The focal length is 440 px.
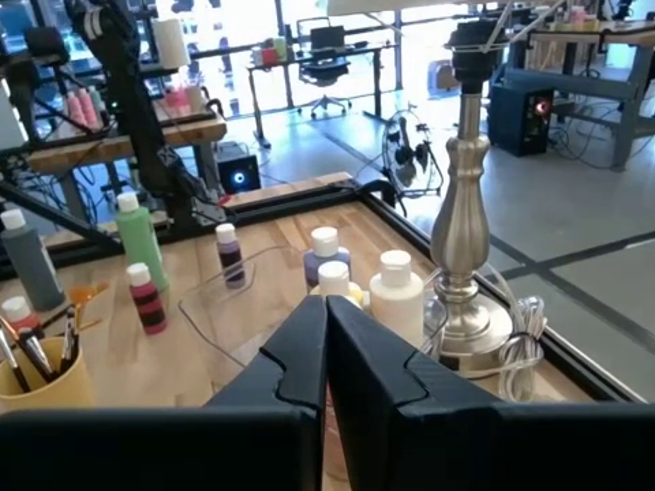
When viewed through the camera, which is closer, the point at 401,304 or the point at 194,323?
the point at 401,304

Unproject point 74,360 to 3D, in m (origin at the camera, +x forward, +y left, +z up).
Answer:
(0.417, 0.249, -0.114)

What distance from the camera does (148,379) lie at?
519 mm

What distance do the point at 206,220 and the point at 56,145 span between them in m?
1.113

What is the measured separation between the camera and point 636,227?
238.2 centimetres

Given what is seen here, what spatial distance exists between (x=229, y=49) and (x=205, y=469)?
3.725 meters

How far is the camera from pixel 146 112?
0.720 metres

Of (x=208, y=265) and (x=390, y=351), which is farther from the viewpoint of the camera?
(x=208, y=265)

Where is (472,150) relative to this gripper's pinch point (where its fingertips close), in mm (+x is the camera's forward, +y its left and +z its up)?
(314, -132, 106)

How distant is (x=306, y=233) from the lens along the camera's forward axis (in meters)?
0.825

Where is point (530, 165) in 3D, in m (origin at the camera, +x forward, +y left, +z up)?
(3.263, -1.425, 0.566)

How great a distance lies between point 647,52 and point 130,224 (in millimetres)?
3123

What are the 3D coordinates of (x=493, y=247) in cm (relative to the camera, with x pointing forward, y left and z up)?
(233.2, -83.5, -1.0)

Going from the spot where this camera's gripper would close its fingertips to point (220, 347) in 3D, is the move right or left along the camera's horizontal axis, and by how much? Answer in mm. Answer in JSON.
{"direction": "left", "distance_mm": 140}

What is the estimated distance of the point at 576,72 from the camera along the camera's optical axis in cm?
338.1

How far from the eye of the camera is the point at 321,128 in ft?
14.084

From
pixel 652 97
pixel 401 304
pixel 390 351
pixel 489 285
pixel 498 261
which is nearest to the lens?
pixel 390 351

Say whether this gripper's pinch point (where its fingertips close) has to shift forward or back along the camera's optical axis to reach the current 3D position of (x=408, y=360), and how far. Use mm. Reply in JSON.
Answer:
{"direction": "back", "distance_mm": 36}

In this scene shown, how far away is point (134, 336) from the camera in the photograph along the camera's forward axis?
0.596 metres

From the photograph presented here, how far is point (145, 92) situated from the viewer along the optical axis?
0.721 m

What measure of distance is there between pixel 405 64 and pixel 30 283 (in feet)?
15.327

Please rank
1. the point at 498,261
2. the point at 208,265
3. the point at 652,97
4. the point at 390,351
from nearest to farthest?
the point at 390,351 < the point at 208,265 < the point at 498,261 < the point at 652,97

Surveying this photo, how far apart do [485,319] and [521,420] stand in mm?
492

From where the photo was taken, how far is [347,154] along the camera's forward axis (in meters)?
3.473

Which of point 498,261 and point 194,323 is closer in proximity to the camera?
point 194,323

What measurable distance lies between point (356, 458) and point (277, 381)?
0.029 m

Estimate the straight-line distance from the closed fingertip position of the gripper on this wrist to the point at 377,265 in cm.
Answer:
60.5
